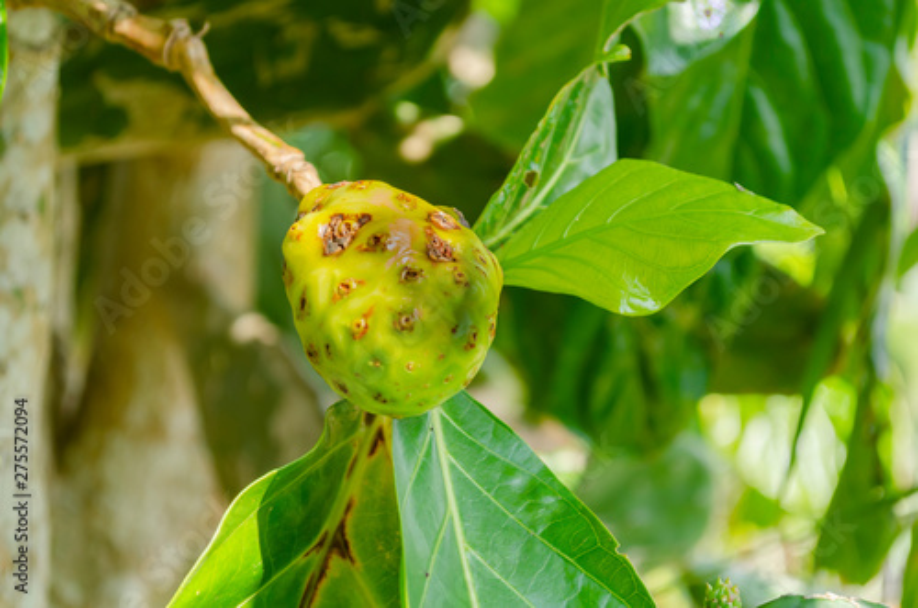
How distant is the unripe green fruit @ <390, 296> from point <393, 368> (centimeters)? 2.1
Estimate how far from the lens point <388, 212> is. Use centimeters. 39.5
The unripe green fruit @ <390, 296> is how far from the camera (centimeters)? 38.3
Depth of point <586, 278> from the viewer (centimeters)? 43.0
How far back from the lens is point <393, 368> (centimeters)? 38.9
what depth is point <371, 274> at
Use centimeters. 38.4
